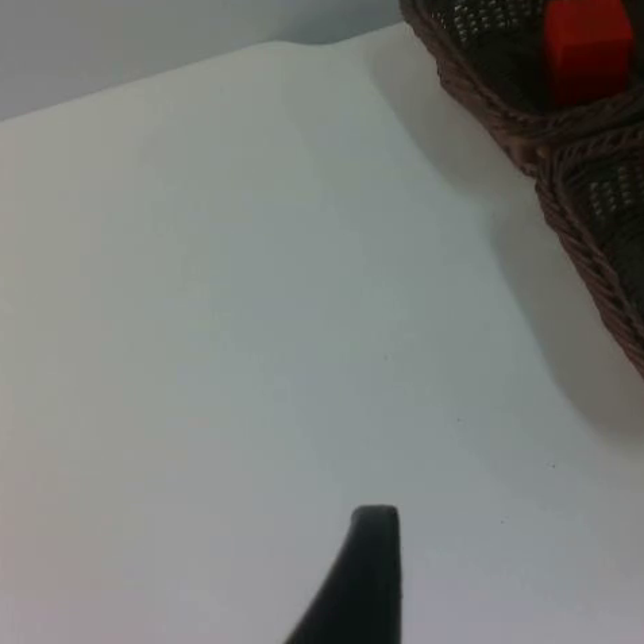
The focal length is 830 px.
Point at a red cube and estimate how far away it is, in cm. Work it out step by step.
Pixel: (587, 43)
Edges: (546, 52), (633, 46)
Size in pixels = sqrt((633 - 546)**2 + (52 - 46)**2) = 87 px
True size ~ 5.6 cm
Depth = focal length * true size / size in pixels = 830 * 5.6 / 87 = 53.4 cm
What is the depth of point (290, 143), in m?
0.615
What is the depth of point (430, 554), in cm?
42.5
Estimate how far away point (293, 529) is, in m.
0.440
